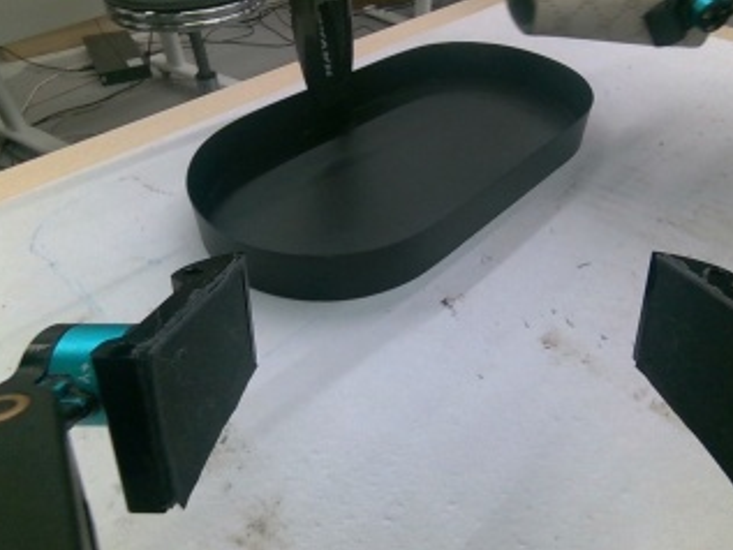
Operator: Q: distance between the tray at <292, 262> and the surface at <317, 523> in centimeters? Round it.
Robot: 11 cm.
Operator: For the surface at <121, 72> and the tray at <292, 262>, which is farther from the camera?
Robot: The surface at <121, 72>.
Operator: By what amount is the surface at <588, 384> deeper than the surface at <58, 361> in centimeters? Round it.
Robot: 13 cm.
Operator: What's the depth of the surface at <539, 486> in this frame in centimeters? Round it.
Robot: 18 cm.
